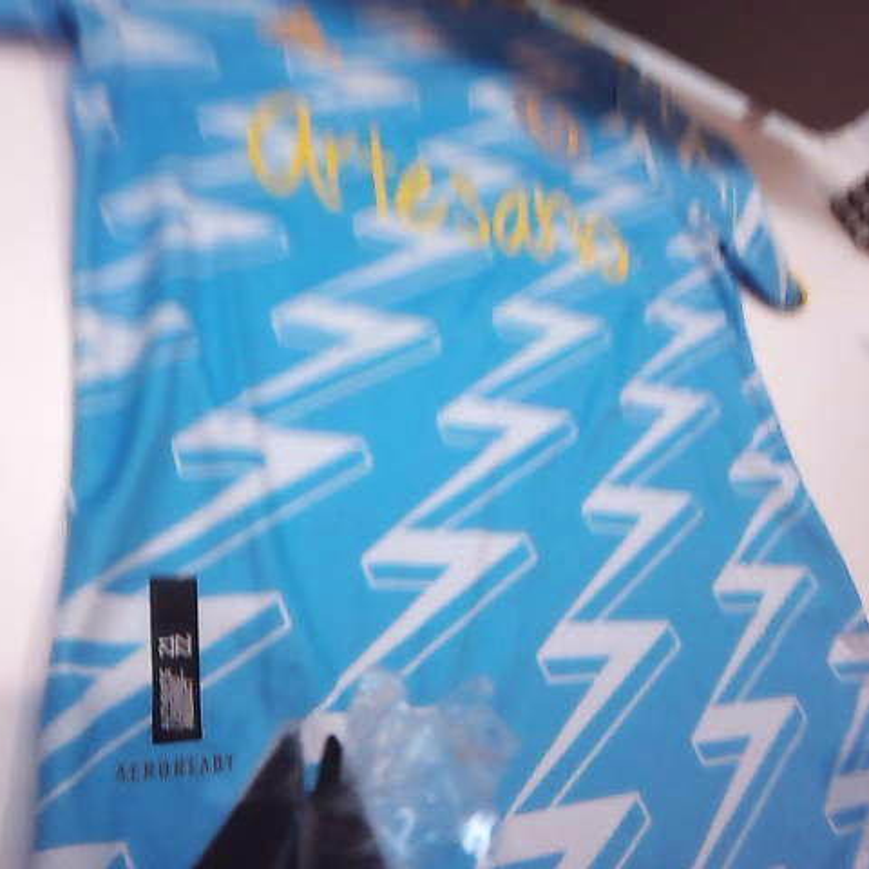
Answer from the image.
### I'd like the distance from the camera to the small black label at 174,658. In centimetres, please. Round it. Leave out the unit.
27

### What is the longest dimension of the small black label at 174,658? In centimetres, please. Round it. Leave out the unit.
5

